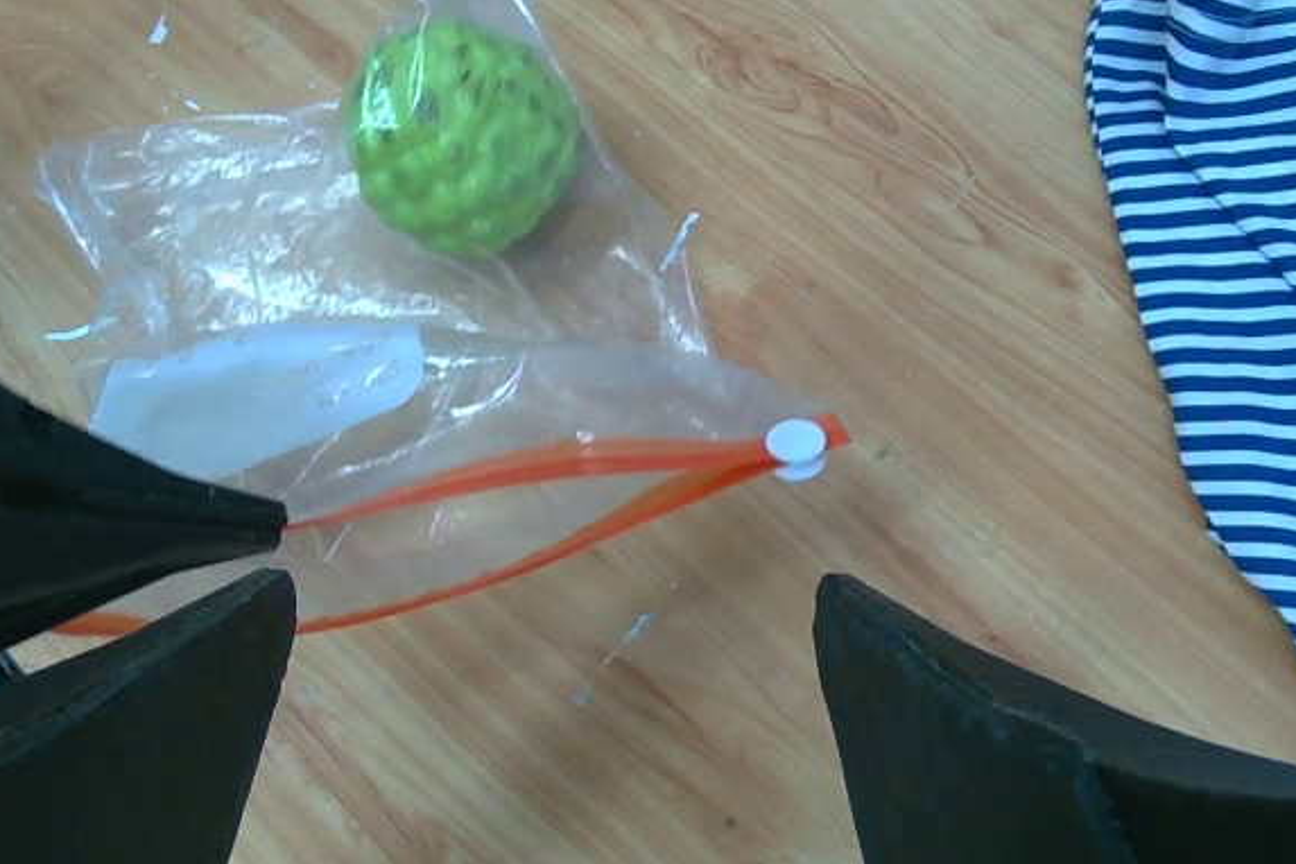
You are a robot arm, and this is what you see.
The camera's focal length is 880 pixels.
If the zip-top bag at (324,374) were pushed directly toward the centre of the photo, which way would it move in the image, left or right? right
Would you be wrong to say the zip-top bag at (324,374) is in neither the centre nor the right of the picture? no
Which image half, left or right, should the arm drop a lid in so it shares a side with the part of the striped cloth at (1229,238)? right
